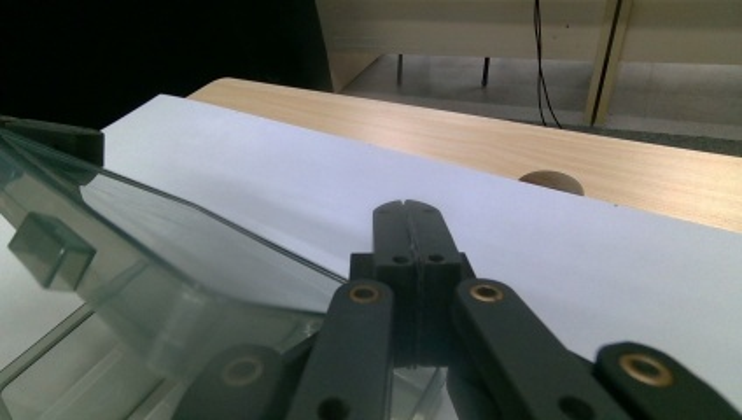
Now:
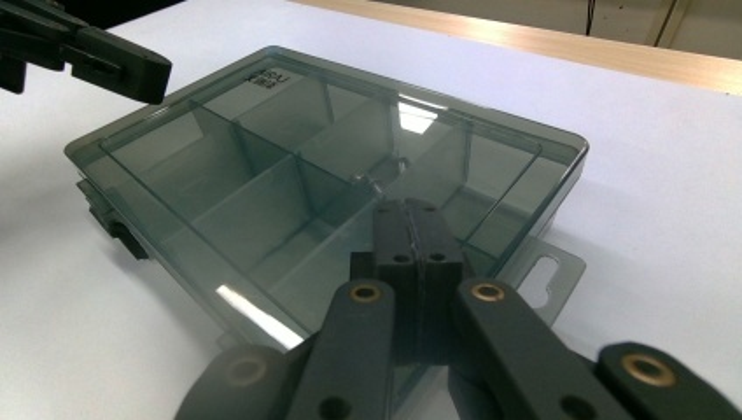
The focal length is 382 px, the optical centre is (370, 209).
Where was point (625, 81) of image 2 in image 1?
[527, 193]
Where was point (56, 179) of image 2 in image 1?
out of view
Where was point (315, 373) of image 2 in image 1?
on the gripper
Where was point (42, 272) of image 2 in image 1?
out of view
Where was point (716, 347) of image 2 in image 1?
out of view
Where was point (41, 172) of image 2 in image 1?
out of view
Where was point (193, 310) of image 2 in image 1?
out of view
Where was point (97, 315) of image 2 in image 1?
out of view
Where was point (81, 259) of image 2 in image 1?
out of view
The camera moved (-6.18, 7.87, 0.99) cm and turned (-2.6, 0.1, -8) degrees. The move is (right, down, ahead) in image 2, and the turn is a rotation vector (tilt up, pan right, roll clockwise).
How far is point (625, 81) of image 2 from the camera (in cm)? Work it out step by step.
In image 1: (527, 193)
Lens distortion: small
With the camera's turn undone = (527, 193) rotated by (2.6, -0.1, 8) degrees = (528, 198)
Disparity in y = 198 − 81 = 117 px
Pixels from centre = 198 − 209 = -11 px
Depth = (focal length × move down − pixels from centre × move ahead) / disparity = (382 × 7.87 − (-11) × 0.99) / 117 = (3006.34 − (-10.89)) / 117 = 3017.23 / 117 = 25.8 cm
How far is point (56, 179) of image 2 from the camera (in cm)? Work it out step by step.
In image 1: out of view, so can't triangulate
Estimated depth ≈ 24.6 cm
